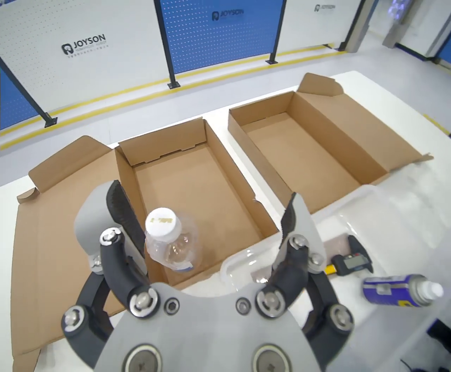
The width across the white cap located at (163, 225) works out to 1.6 inches.
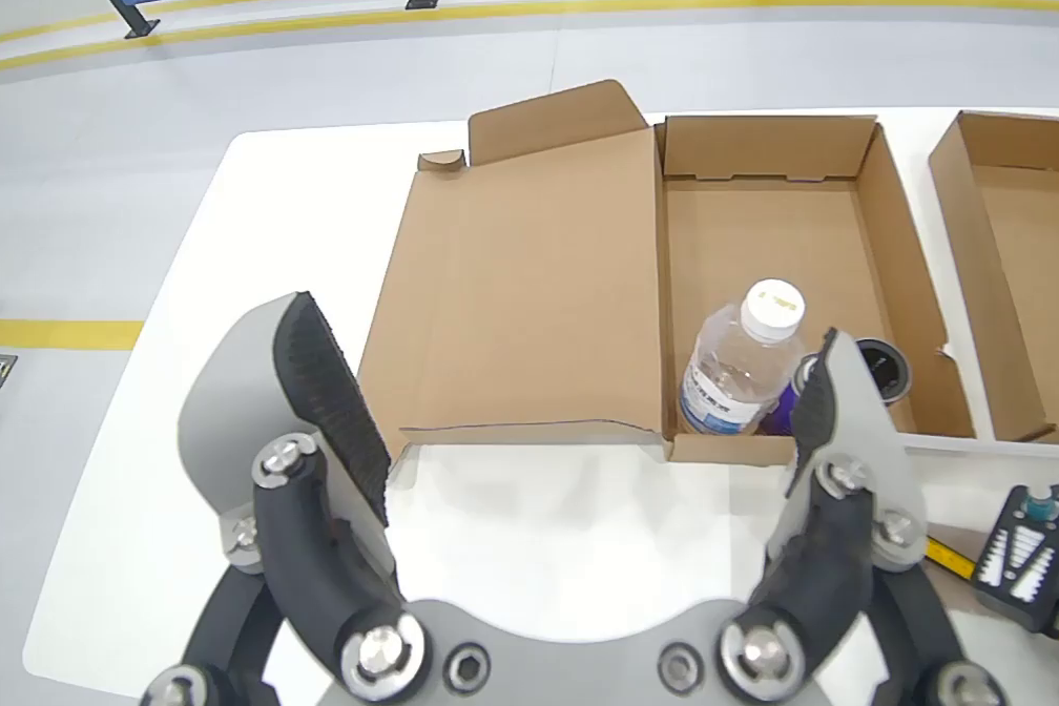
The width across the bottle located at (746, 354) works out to 2.4 inches.
